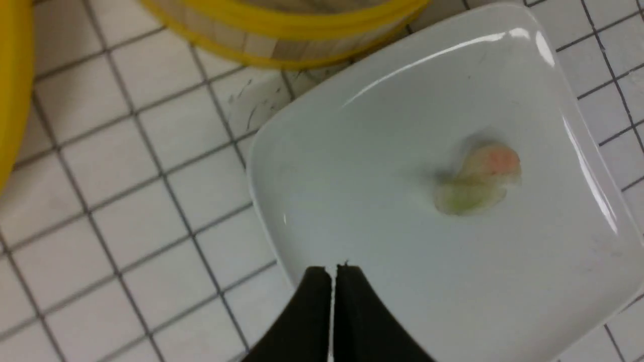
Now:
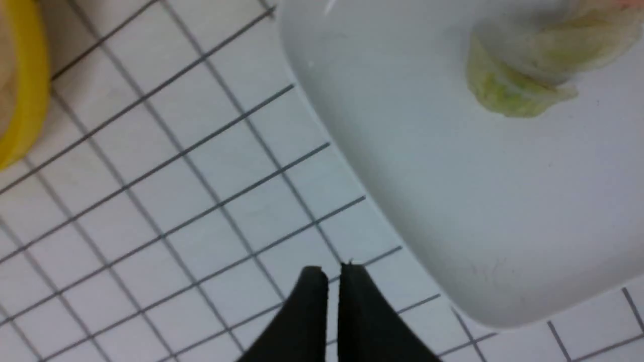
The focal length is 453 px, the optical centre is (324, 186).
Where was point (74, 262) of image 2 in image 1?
out of view
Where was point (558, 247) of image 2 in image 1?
out of view
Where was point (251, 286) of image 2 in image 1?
out of view
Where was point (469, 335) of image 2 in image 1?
out of view
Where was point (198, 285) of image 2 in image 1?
out of view
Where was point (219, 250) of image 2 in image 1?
out of view
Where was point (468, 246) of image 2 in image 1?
out of view
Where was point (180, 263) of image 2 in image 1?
out of view
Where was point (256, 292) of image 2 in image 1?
out of view
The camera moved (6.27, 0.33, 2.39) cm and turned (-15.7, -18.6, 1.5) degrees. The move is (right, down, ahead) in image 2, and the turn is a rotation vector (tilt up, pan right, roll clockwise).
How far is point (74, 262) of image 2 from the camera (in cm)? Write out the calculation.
Match in image 1: out of view, so can't triangulate
Depth ≈ 30.8 cm
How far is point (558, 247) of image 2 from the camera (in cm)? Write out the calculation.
Match in image 1: out of view, so can't triangulate
Depth ≈ 26.3 cm
